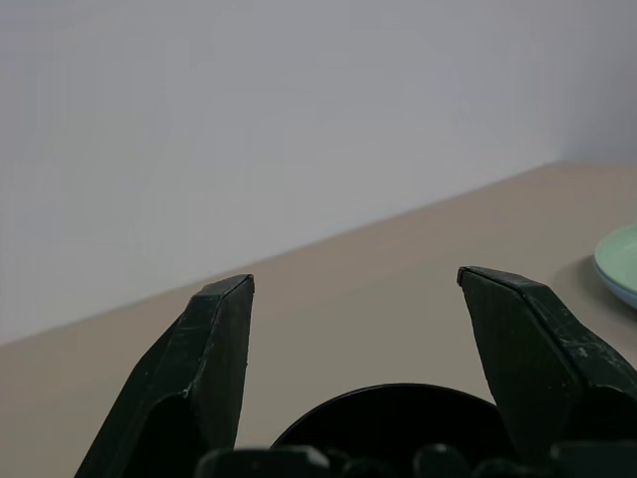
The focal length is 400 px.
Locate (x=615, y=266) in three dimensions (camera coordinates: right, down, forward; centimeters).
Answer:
(28.5, 2.7, 37.8)

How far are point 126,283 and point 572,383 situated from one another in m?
0.60

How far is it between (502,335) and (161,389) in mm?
67

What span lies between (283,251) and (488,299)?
1.843 feet

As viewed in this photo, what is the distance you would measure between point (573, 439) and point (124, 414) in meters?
0.07

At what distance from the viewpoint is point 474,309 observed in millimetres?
98

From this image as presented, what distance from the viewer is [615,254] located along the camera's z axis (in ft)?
1.28

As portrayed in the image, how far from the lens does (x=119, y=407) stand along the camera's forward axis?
0.06 meters

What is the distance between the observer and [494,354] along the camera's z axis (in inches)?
3.48

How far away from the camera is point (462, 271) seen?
0.344 ft

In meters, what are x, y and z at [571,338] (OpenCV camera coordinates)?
(0.042, 0.017, 0.066)

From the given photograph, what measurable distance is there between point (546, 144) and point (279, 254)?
0.59 m

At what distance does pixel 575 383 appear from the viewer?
60mm

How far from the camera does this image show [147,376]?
0.204 feet

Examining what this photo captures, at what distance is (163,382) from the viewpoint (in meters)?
0.06

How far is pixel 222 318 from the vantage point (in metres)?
0.07

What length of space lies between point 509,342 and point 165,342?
6.6cm

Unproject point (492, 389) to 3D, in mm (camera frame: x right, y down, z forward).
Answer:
(40, 34, 90)
